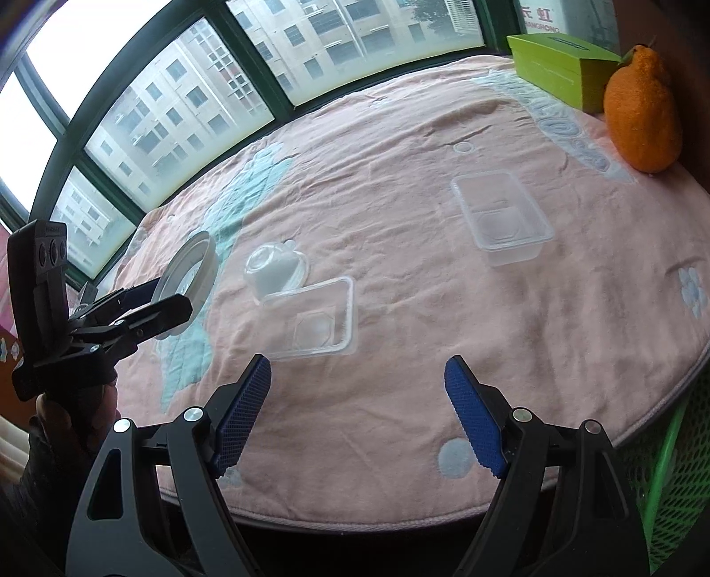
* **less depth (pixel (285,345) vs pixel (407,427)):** Pixel (407,427)
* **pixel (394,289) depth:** 20.6 cm
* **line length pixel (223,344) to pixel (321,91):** 63.6 cm
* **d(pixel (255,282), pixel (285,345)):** 7.0 cm
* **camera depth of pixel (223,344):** 25.2 cm
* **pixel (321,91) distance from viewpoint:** 56.1 cm
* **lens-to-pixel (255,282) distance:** 24.5 cm
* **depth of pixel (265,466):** 16.5 cm
